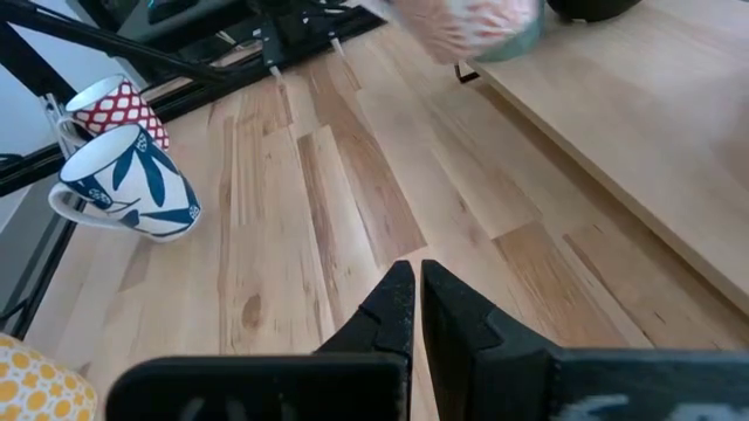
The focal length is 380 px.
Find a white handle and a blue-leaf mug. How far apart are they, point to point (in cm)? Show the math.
White handle: at (95, 221), depth ≈ 38.2 cm
Blue-leaf mug: at (121, 173), depth ≈ 33.7 cm
Gap in the image plane ≈ 7.2 cm
Depth gap = 38.2 - 33.7 = 4.5 cm
Distance = √(gap in the image plane² + depth gap²) = √(7.2² + 4.5²) = 8.5 cm
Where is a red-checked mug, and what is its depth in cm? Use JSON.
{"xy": [108, 107], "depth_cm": 47.6}
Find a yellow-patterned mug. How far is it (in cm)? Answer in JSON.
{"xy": [48, 393], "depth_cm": 25.6}
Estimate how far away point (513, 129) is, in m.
0.357
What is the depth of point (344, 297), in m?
0.292
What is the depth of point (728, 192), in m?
0.204
